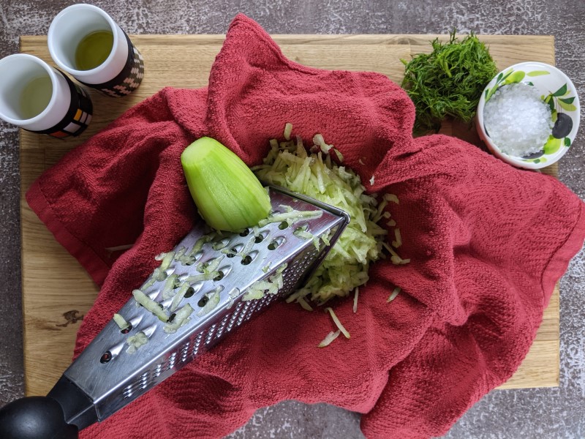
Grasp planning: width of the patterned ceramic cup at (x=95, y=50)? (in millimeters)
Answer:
45 millimeters
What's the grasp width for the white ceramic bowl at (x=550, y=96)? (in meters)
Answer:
0.074 meters
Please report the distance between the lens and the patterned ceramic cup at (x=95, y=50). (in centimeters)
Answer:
44.5 centimeters
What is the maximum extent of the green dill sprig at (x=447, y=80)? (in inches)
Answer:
3.1 inches
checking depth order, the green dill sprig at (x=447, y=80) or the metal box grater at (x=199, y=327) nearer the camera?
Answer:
the metal box grater
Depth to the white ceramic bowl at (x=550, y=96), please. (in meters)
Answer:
0.474 meters
